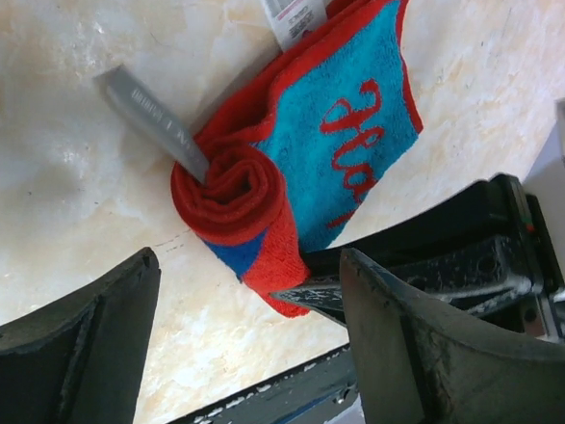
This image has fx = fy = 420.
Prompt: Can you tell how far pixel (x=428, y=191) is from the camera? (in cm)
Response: About 41.1 centimetres

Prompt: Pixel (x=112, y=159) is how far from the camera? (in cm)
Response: About 15.7 centimetres

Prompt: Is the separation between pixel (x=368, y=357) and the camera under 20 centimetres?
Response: Yes

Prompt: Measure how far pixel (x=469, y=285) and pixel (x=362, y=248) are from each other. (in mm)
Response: About 56 millimetres

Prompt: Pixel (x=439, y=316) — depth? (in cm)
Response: About 9.0 centimetres

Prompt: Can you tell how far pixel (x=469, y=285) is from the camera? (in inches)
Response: About 7.2 inches

